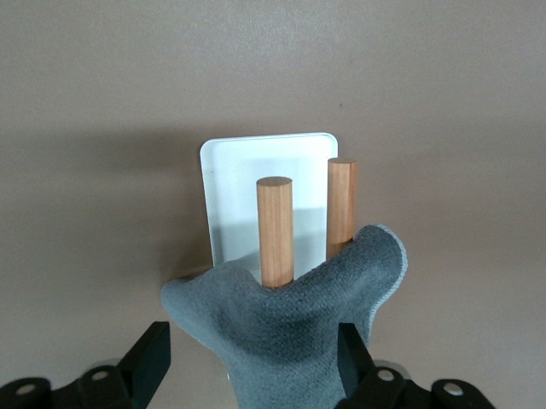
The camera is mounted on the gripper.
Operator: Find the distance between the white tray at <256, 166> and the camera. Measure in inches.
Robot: It's about 10.1 inches away.
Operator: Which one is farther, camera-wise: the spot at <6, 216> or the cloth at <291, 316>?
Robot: The spot at <6, 216> is further away.
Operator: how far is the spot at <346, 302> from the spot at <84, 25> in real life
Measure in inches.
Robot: 9.1 inches or so.
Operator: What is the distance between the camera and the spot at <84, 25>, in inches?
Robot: About 8.2 inches.
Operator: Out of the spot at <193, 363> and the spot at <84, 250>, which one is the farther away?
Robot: I think the spot at <193, 363>.
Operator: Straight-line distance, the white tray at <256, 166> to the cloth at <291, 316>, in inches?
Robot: About 5.4 inches apart.
